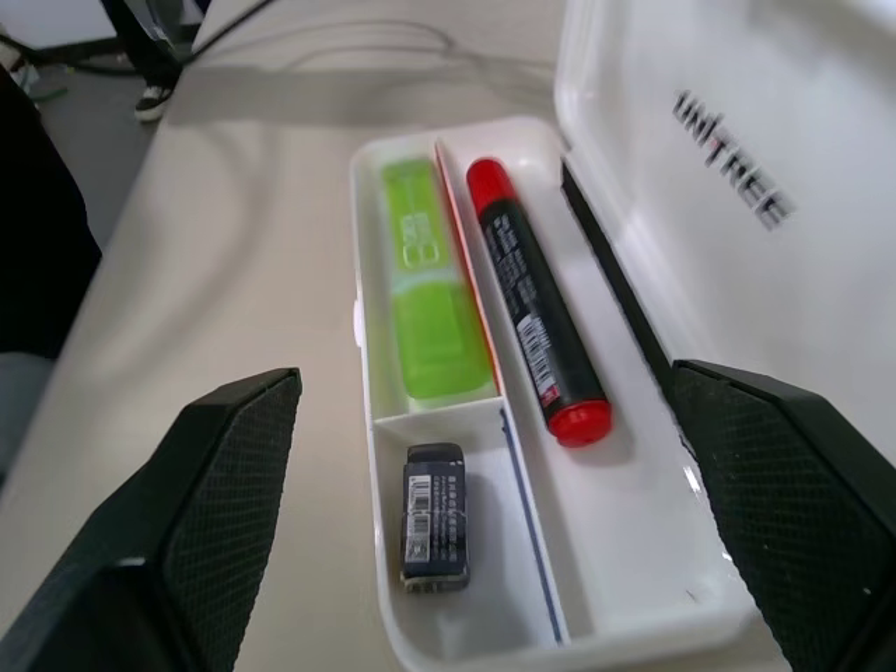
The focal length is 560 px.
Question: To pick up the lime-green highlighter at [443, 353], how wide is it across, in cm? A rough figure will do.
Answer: 2 cm

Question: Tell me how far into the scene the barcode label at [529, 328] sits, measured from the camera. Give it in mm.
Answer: 152 mm

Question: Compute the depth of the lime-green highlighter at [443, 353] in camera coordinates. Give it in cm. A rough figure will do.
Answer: 15 cm

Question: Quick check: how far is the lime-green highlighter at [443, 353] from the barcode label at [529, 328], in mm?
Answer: 25 mm

